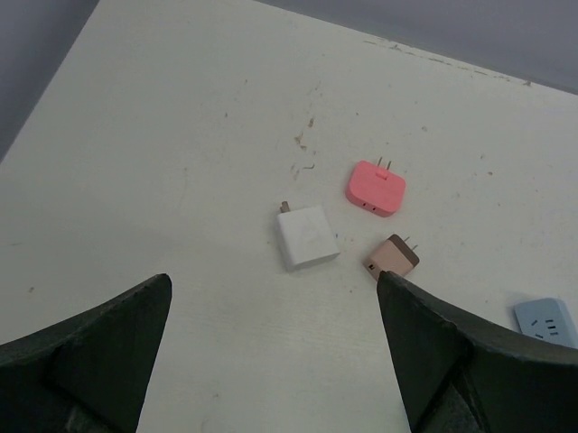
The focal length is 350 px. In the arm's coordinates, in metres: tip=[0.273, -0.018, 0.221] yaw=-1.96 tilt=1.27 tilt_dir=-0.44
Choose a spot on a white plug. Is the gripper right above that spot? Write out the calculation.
White plug: pixel (307, 236)
Spot straight below the gripper: (245, 333)
Error right in the picture: about 0.055 m
Error up in the picture: about 0.091 m
Picture right, in the arm's axes = (cos(yaw), sin(yaw)) = (cos(-1.96), sin(-1.96)) = (-0.379, -0.925)
Picture up, in the arm's axes = (-sin(yaw), cos(yaw)) = (0.925, -0.379)
Move = error right * picture right + error up * picture up = 0.055 * (-0.379, -0.925) + 0.091 * (0.925, -0.379) = (0.063, -0.085) m
Goal = tip + move = (0.273, -0.018) + (0.063, -0.085) = (0.336, -0.103) m
Distance to move = sqrt(0.063^2 + (-0.085)^2) = 0.106 m
Lined up (within 0.02 m)? 0.106 >= 0.02, so no
